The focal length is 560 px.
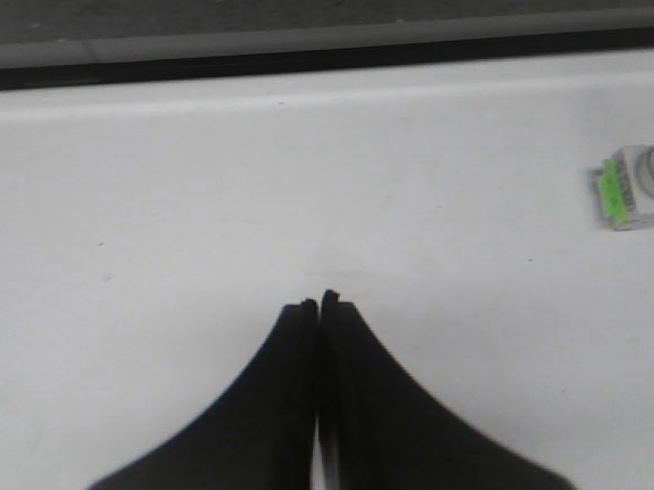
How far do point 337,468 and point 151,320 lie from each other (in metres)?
0.235

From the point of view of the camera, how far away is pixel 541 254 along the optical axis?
0.320 m

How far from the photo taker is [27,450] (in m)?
0.284

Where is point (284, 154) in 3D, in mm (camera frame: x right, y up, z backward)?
(-25, 54, -325)

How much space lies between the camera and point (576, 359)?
309mm

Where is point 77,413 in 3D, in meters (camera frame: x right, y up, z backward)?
(-0.126, -0.085, -0.289)

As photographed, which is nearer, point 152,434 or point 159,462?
point 159,462

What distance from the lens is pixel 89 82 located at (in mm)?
327

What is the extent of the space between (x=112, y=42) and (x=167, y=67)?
1.90 inches

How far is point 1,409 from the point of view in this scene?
287 mm

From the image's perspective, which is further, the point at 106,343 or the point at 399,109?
the point at 399,109

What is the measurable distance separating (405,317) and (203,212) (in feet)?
0.418

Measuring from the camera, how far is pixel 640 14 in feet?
1.019

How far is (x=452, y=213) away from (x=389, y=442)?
10.47 inches

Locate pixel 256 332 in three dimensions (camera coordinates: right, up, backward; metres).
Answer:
(-0.038, -0.047, -0.303)

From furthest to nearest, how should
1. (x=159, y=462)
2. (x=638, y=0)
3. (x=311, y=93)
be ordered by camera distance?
(x=311, y=93)
(x=638, y=0)
(x=159, y=462)

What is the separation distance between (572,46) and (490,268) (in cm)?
15.3

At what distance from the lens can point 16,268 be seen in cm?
30.2

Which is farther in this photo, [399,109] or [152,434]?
[399,109]

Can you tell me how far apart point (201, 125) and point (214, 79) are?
0.032 meters

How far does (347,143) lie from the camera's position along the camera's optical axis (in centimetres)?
32.9

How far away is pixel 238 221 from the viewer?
314 millimetres

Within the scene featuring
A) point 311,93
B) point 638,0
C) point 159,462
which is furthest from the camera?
point 311,93
